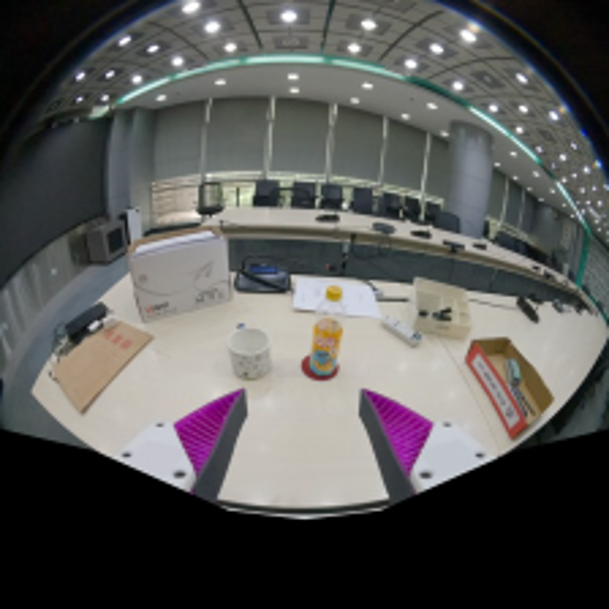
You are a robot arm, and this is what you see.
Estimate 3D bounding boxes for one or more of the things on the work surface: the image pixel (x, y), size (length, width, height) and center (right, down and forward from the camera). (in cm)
white mug: [251, 360], [10.0, 9.0, 8.1], [-12.4, 11.5, 52.0] cm

